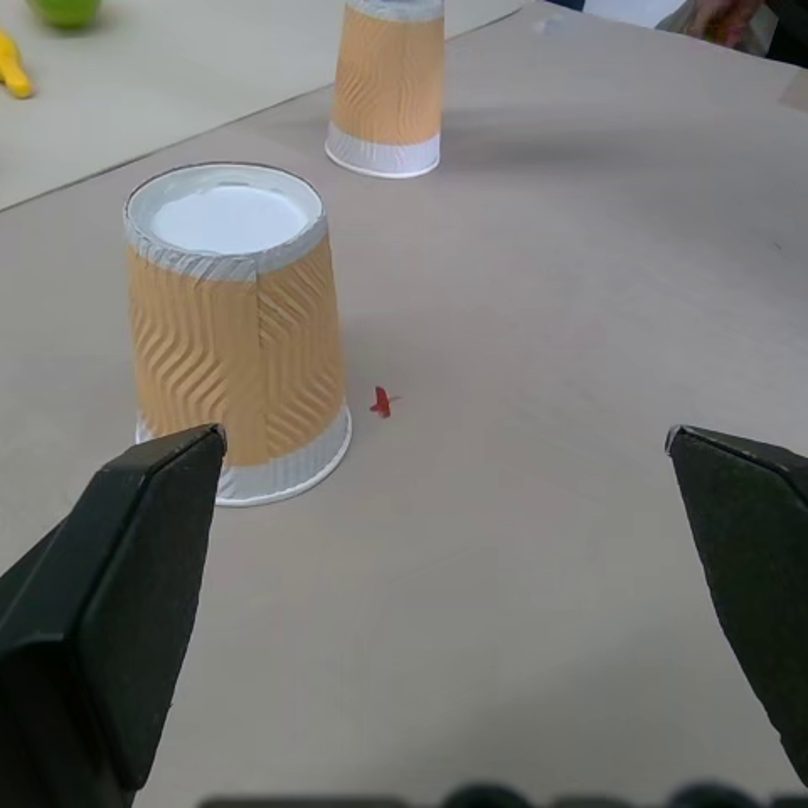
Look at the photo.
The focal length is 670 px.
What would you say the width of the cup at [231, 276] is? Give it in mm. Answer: roughly 59 mm
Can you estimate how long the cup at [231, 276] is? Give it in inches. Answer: I'd guess 4.1 in.
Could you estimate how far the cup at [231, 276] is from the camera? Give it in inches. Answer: I'd estimate 6.6 in.
